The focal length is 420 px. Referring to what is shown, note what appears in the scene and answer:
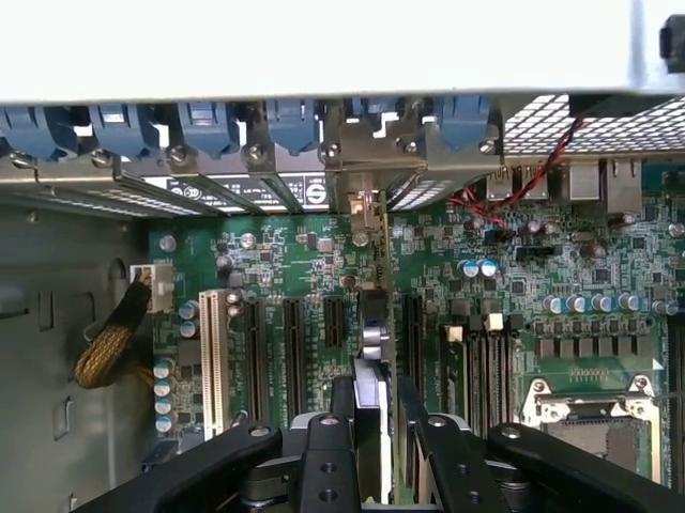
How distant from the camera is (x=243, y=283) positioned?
220mm

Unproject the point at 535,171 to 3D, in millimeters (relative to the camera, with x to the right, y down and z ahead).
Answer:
(94, -44, 204)

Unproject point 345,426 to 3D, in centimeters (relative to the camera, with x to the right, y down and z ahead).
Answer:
(0.1, 4.1, 10.5)

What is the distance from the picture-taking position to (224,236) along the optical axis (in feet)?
0.72

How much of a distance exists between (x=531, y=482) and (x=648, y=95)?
0.08 m

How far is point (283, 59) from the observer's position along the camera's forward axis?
68 mm

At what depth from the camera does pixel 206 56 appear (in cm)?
6.7

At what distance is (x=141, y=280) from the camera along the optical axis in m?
0.19

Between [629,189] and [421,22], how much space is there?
174mm

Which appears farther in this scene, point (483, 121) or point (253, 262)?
point (253, 262)

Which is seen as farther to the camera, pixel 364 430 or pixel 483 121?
pixel 364 430

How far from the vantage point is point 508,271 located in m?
0.22

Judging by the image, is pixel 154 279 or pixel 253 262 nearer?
pixel 154 279

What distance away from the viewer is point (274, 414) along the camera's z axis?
8.65 inches

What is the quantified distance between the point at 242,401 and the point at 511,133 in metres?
0.18

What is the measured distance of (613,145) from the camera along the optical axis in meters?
0.17

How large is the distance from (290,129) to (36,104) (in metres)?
0.05
